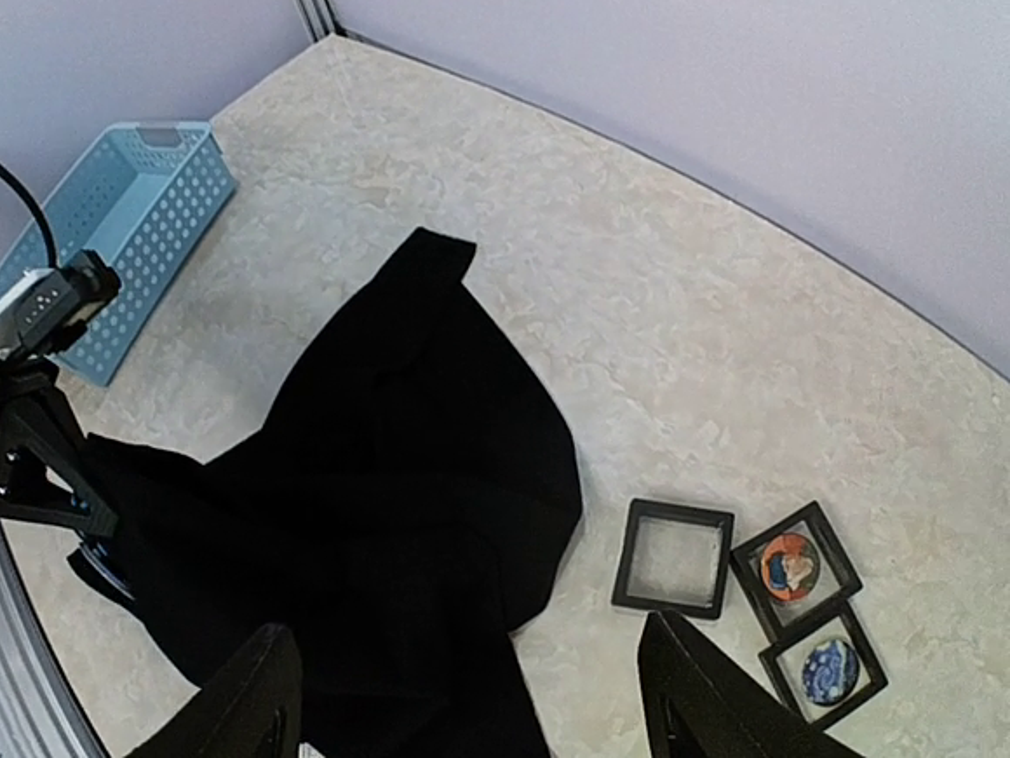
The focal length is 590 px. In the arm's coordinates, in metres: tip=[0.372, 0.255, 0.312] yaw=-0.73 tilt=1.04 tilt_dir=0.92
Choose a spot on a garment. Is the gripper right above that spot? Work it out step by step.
Garment: pixel (396, 514)
Going straight down, the gripper lands at: (526, 685)
Gap right in the image ≈ -0.071 m
Gap up in the image ≈ 0.104 m
Image right, in the arm's axes = (cos(yaw), sin(yaw)) = (cos(-0.73), sin(-0.73)) = (0.745, -0.667)
Image up, in the arm's axes = (-sin(yaw), cos(yaw)) = (0.667, 0.745)
Move = gap right × image right + gap up × image up = -0.071 × (0.745, -0.667) + 0.104 × (0.667, 0.745) = (0.016, 0.125) m
New position = tip + move = (0.372, 0.255) + (0.016, 0.125) = (0.388, 0.380) m
Distance to move = √(0.016² + 0.125²) = 0.126 m
Lined up (within 0.02 m)? 0.126 ≥ 0.02, so no
